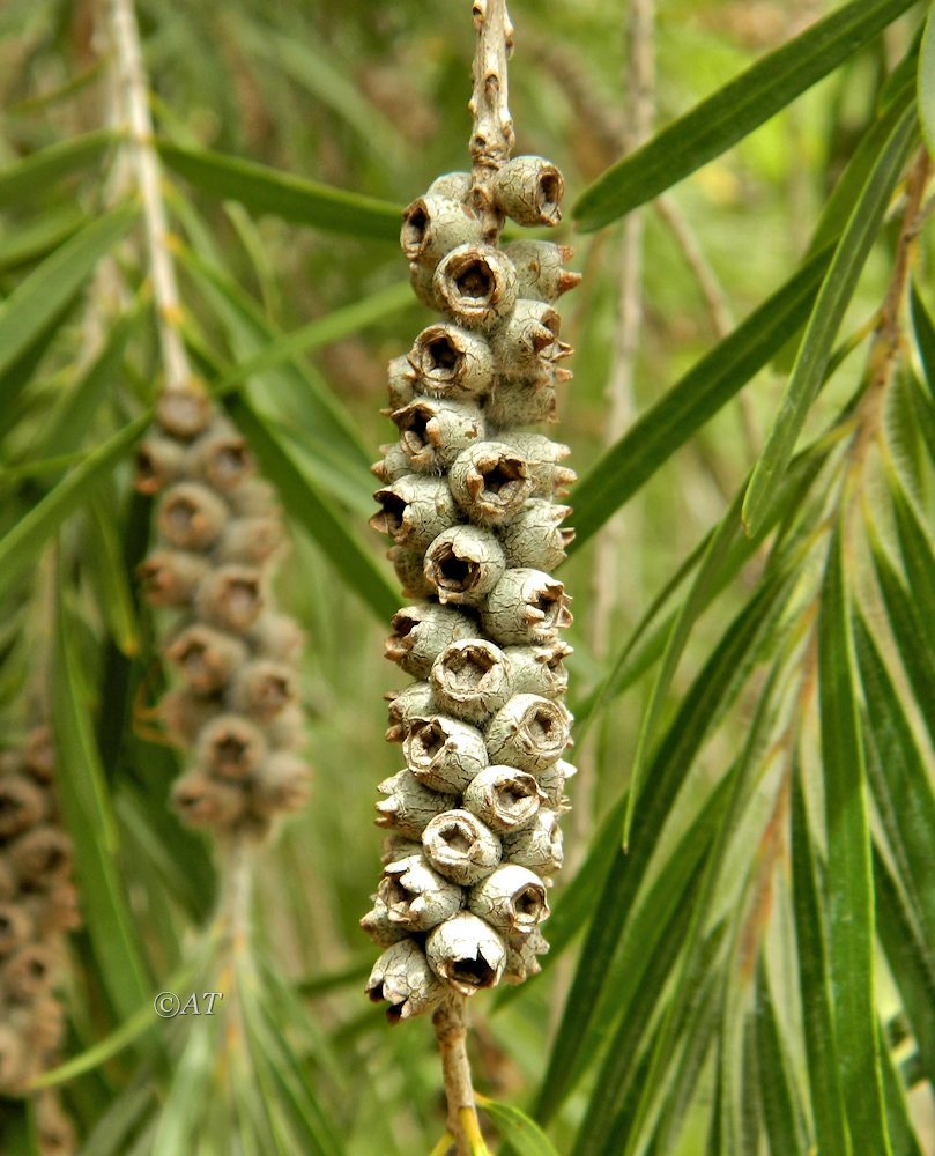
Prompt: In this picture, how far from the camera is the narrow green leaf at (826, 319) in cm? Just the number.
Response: 16.0

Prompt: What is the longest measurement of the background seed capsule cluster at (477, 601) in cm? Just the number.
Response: 6.0

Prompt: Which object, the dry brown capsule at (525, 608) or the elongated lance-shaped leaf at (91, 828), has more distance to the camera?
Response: elongated lance-shaped leaf

